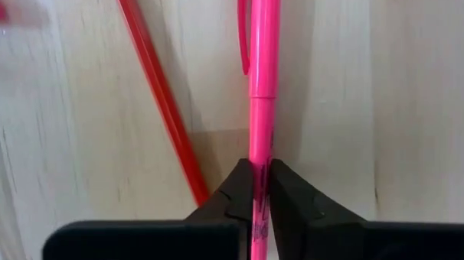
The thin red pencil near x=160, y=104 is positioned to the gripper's left.
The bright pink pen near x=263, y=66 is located 46 mm from the end effector's fingertips.
